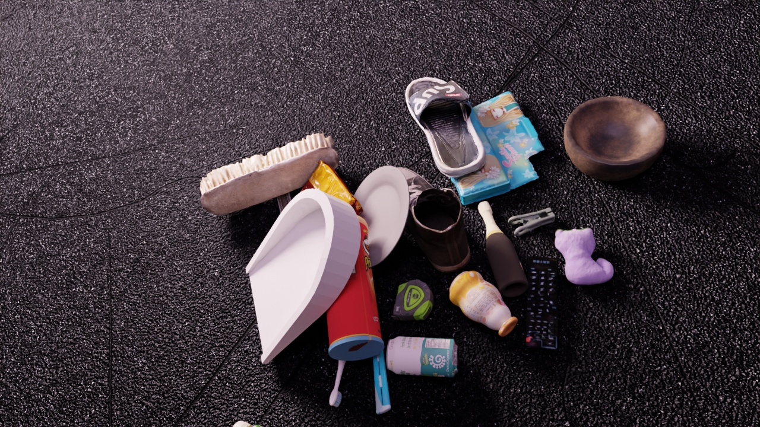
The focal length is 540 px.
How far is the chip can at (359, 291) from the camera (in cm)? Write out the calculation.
Edges: (357, 217), (376, 355)
Actual size across the view ~ 21.7 cm
Apparent size = sqrt((376 - 357)**2 + (355 - 217)**2) = 139 px
Depth = focal length * actual size / apparent size = 540 * 21.7 / 139 = 84.3 cm
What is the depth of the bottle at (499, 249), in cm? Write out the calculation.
Edges: (484, 200), (516, 297)
Actual size across the view ~ 16.6 cm
Apparent size = sqrt((516 - 484)**2 + (297 - 200)**2) = 102 px
Depth = focal length * actual size / apparent size = 540 * 16.6 / 102 = 87.9 cm
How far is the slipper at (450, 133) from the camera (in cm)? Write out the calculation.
Edges: (428, 77), (462, 176)
Actual size across the view ~ 19.6 cm
Apparent size = sqrt((462 - 428)**2 + (176 - 77)**2) = 105 px
Depth = focal length * actual size / apparent size = 540 * 19.6 / 105 = 100.8 cm
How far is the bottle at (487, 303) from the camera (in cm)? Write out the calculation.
Edges: (454, 278), (512, 329)
Actual size across the view ~ 11.7 cm
Apparent size = sqrt((512 - 454)**2 + (329 - 278)**2) = 77 px
Depth = focal length * actual size / apparent size = 540 * 11.7 / 77 = 82.1 cm
